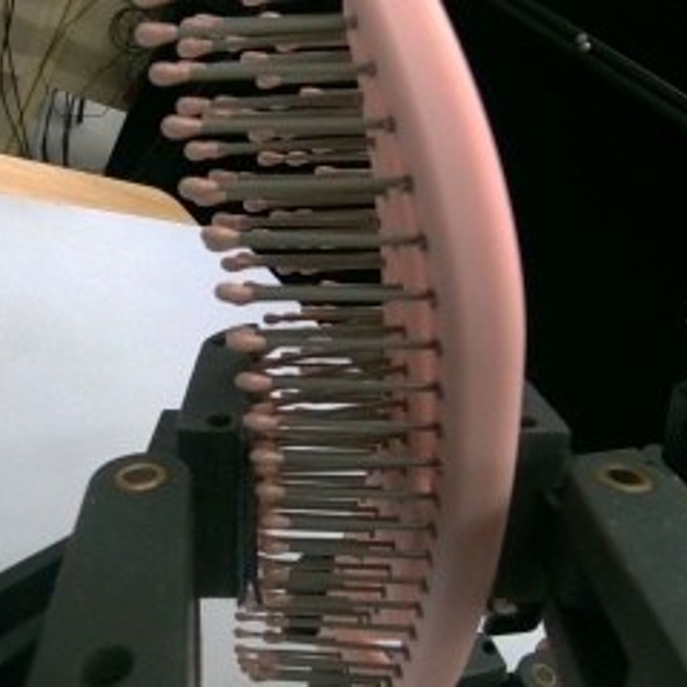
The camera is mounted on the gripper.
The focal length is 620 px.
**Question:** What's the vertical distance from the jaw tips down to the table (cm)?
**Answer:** I'd estimate 15.6 cm.

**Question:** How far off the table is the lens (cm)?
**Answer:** It's 20.5 cm up.

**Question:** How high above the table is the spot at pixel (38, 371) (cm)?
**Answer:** Its height is 0.0 cm.

